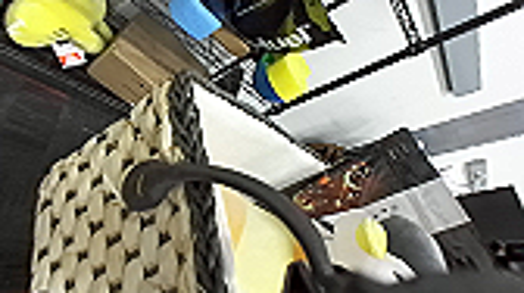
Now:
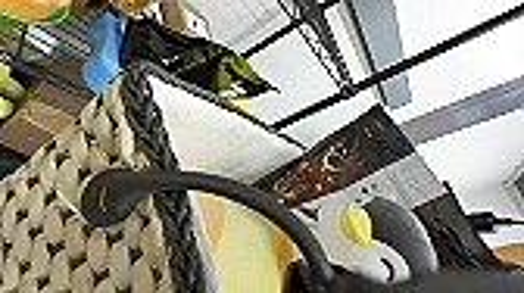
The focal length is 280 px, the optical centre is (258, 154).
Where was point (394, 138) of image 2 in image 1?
[419, 163]
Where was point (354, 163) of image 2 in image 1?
[375, 183]
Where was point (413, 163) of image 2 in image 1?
[436, 189]
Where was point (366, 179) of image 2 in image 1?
[385, 200]
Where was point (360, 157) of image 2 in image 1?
[382, 177]
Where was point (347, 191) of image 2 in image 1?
[366, 210]
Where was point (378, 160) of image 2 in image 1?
[401, 182]
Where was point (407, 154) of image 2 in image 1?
[430, 179]
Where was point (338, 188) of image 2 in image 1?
[357, 206]
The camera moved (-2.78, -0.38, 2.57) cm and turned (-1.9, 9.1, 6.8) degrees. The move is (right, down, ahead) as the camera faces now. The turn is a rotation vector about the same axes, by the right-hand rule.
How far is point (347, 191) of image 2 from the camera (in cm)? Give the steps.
Match in image 1: (366, 210)
Lens distortion: small
Corrected for the turn = (366, 210) rotated by (1.9, -9.1, -6.8) degrees = (322, 188)
Shift in x = 322 - 347 = -25 px
Pixels from centre = 322 - 258 = 64 px
Depth = (focal length × move right - pixels from centre × move ahead) / shift = (280 × (-2.78) - 64 × 2.57) / (-25) = (-778.4 - 164.48) / (-25) = -942.88 / (-25) = 37.7 cm
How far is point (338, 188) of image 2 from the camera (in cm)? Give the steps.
Match in image 1: (357, 206)
Lens distortion: small
Corrected for the turn = (357, 206) rotated by (1.9, -9.1, -6.8) degrees = (314, 186)
Shift in x = 314 - 338 = -24 px
Pixels from centre = 314 - 258 = 56 px
Depth = (focal length × move right - pixels from centre × move ahead) / shift = (280 × (-2.78) - 56 × 2.57) / (-24) = (-778.4 - 143.92) / (-24) = -922.32 / (-24) = 38.4 cm
